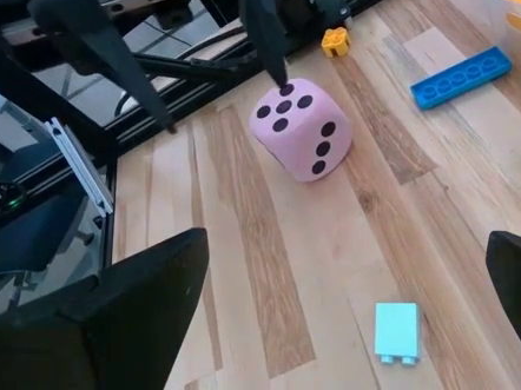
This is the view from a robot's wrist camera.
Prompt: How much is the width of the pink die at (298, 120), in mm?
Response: 104 mm

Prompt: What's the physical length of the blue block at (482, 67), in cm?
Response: 9.7 cm

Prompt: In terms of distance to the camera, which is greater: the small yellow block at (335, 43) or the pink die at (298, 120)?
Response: The small yellow block

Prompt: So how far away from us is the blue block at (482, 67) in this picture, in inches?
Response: 15.5 in

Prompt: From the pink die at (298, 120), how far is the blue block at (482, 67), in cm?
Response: 20.0 cm

